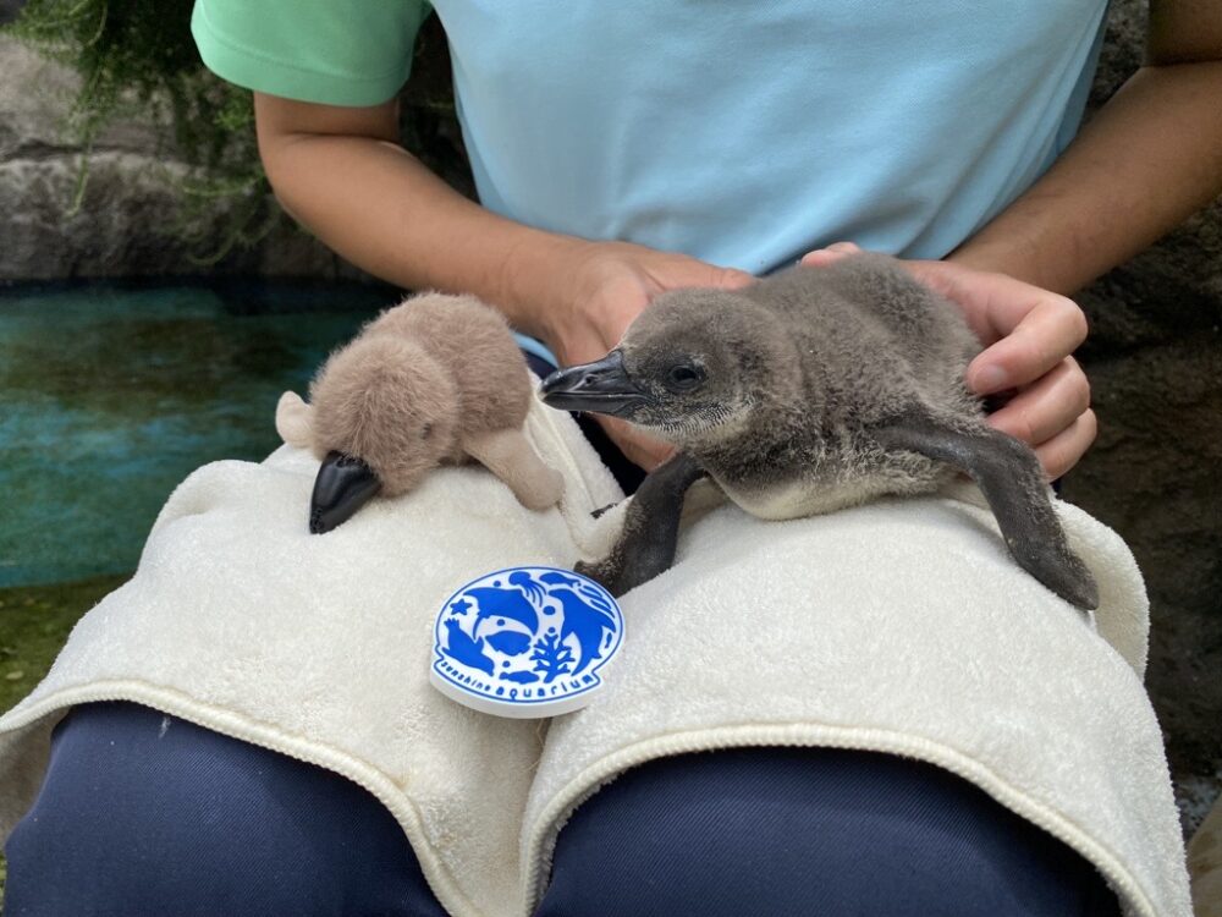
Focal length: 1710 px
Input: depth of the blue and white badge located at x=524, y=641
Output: Depth: 0.590 m.
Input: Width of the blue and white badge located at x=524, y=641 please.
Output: About 0.066 m, judging by the image.
